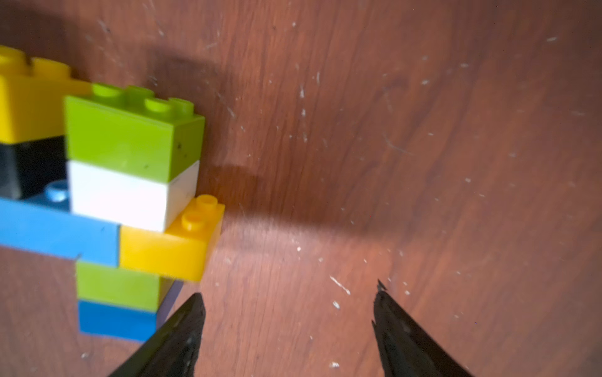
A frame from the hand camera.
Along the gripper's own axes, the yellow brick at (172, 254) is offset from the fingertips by 48 mm to the left, 29 mm up and 1 mm back.
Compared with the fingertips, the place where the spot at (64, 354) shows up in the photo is lower.
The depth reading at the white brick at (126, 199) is 74 mm.
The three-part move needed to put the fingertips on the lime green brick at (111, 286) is 76 mm to the left, 15 mm up and 2 mm back.
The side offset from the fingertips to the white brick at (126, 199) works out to 60 mm to the left.
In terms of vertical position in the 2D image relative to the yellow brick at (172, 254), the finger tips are further down.
